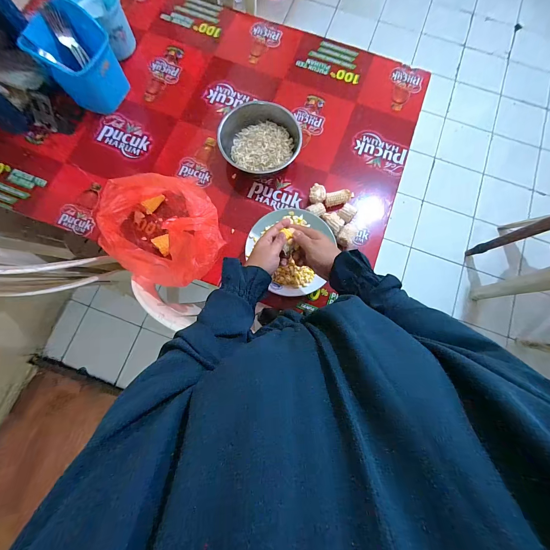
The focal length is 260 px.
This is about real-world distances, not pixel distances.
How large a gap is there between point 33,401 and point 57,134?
1215 mm

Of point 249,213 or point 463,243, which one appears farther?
point 463,243

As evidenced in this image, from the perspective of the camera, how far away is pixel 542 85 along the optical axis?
5.179 feet

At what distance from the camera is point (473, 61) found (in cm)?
165.4

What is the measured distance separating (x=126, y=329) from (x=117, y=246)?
3.084 feet

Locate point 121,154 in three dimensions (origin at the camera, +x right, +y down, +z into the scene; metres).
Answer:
(-0.402, -0.315, 0.676)

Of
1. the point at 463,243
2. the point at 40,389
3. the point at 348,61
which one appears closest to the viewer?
the point at 348,61

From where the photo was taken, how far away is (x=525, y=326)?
4.338 feet

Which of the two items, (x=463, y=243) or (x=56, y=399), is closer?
(x=56, y=399)

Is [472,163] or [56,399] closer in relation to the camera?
[56,399]

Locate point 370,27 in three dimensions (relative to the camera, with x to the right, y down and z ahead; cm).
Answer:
(61.5, -159.4, 167.0)

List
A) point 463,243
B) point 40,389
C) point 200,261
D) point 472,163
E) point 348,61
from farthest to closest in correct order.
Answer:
point 472,163, point 463,243, point 40,389, point 348,61, point 200,261

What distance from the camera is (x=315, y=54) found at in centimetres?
74.0

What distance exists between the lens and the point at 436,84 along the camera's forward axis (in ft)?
5.367

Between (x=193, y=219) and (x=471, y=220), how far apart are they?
5.260 feet

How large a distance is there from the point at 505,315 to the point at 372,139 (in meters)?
1.245

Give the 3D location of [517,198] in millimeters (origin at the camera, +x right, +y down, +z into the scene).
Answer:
(1468, -460, 1569)

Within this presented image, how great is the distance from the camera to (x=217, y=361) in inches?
13.24

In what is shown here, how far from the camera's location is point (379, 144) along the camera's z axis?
70.0 cm

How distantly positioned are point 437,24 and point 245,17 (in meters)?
1.723

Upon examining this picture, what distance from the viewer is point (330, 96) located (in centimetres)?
72.3

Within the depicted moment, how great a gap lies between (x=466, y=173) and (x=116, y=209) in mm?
1721

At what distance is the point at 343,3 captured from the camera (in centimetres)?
161.8
